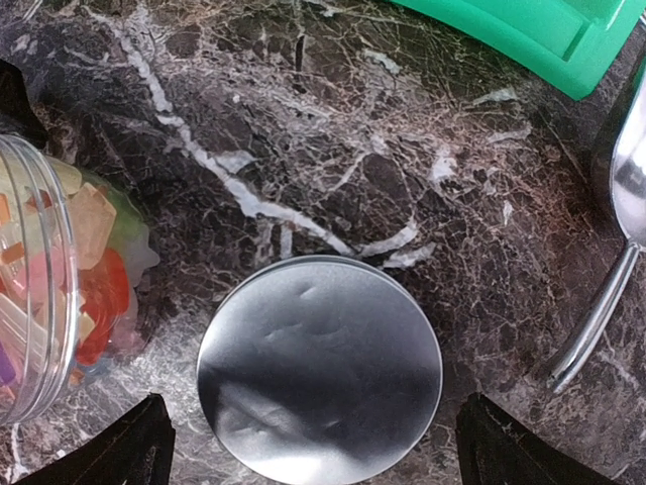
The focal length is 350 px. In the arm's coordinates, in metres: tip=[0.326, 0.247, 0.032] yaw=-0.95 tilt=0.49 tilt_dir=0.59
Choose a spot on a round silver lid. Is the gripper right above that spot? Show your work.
Round silver lid: at (321, 379)
Spot straight below the gripper: (314, 405)
Error right in the image ≈ 0.003 m
Error up in the image ≈ 0.009 m
Image right, in the arm's axes = (cos(yaw), sin(yaw)) = (cos(-0.95), sin(-0.95)) = (0.582, -0.813)
Image up, in the arm's axes = (-sin(yaw), cos(yaw)) = (0.813, 0.582)
Move = error right × image right + error up × image up = 0.003 × (0.582, -0.813) + 0.009 × (0.813, 0.582) = (0.009, 0.003) m
Goal = tip + move = (0.326, 0.247) + (0.009, 0.003) = (0.335, 0.250) m
Length of the move = √(0.009² + 0.003²) = 0.009 m
Lined up (within 0.02 m)? 0.009 < 0.02, so yes
